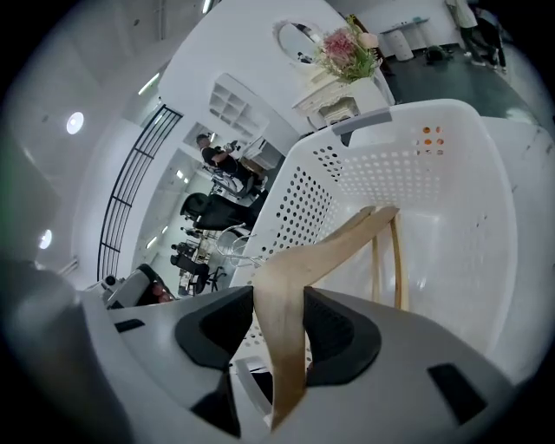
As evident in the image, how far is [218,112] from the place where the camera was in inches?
81.17

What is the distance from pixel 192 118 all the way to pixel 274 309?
4.34 meters

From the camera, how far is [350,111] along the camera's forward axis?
1067 mm

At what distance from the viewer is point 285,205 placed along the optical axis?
0.754 feet

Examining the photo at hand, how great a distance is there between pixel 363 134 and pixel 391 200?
280 mm

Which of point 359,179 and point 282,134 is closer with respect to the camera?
point 359,179

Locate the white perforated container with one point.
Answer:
(408, 165)

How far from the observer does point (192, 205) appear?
3.095 feet

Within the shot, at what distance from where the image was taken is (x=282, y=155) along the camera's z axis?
2.69 metres

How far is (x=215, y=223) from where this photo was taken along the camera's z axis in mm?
1159

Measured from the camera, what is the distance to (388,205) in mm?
221

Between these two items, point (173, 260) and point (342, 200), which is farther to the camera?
point (173, 260)

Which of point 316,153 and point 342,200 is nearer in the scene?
point 316,153

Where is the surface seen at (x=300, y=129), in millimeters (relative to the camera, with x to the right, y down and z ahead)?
(402, -1683, 2046)

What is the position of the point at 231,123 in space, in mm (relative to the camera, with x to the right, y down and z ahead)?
(-989, -2139, 2327)

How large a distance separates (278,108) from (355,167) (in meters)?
2.39

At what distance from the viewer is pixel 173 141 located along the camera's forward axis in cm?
273.5

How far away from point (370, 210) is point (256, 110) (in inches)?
95.44
